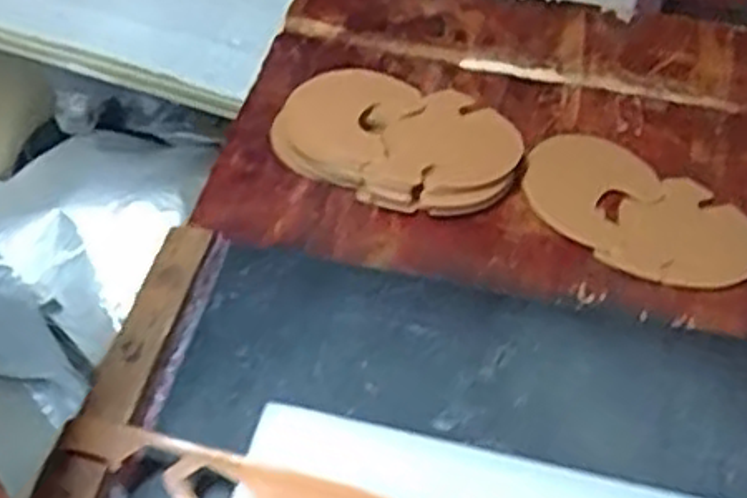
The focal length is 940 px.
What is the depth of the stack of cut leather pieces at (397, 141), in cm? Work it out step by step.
Opposite edges: (274, 117), (515, 176)
Physical span ≈ 19.0 cm
Span in pixels = √((515 - 274)² + (176 - 117)²) = 248 px
Distance = focal length × physical span / span in pixels = 940 × 19.0 / 248 = 72.0 cm
